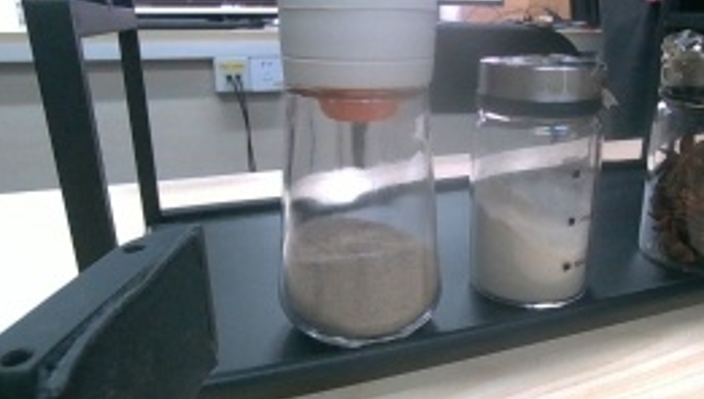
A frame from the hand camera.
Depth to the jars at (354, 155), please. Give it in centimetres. approx. 22.6 centimetres
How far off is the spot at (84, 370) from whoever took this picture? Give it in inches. approx. 2.5 inches
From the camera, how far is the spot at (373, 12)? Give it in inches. approx. 7.9 inches
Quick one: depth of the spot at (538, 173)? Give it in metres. approx. 0.272 metres
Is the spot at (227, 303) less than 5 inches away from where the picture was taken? no
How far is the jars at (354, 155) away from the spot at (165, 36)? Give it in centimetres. approx. 158.3 centimetres
